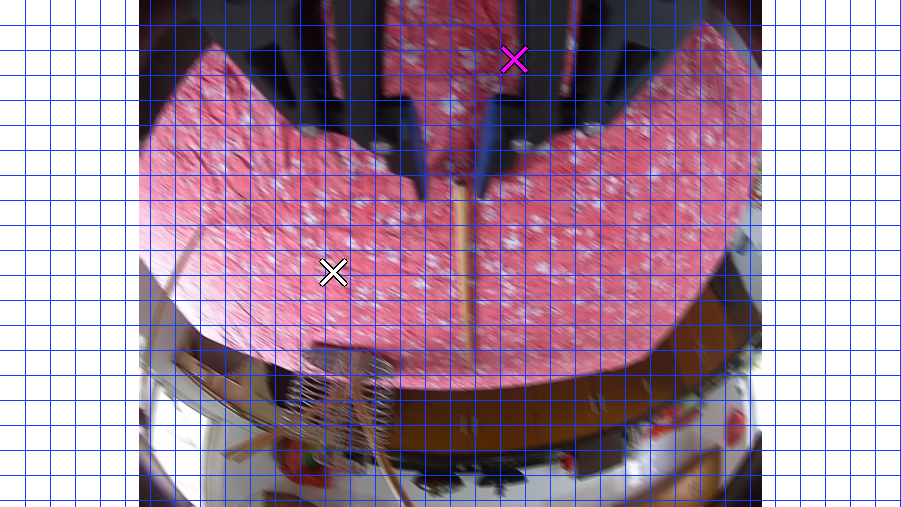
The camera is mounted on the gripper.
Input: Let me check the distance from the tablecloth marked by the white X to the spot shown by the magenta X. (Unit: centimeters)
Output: Approx. 19.2 cm.
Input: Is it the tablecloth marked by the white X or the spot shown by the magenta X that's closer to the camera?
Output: The spot shown by the magenta X.
